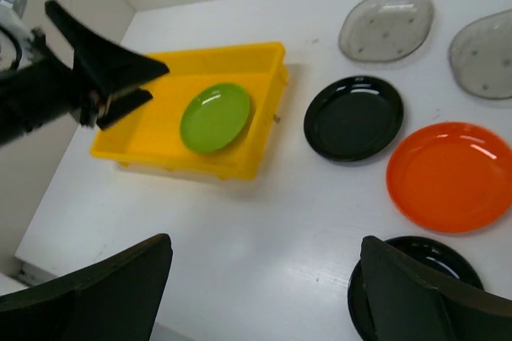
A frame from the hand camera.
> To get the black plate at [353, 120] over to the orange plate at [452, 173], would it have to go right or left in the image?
Right.
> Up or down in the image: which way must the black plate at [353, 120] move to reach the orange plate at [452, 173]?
Down.
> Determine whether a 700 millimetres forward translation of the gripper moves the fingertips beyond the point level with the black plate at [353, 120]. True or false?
True.
